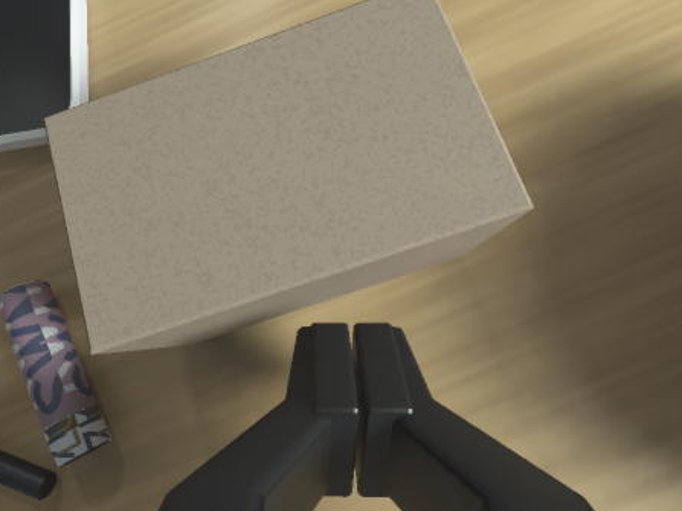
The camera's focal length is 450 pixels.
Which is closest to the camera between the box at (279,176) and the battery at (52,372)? It's the box.
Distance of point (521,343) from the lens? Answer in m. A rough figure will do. 0.13 metres or so.
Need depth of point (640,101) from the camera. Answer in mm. Depth: 137 millimetres.
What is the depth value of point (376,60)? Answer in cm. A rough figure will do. About 8 centimetres.
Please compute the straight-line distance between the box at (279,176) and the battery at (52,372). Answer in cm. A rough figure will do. About 9 centimetres, straight-line.
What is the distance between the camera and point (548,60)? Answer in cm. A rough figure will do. Point (548,60) sits about 14 centimetres away.
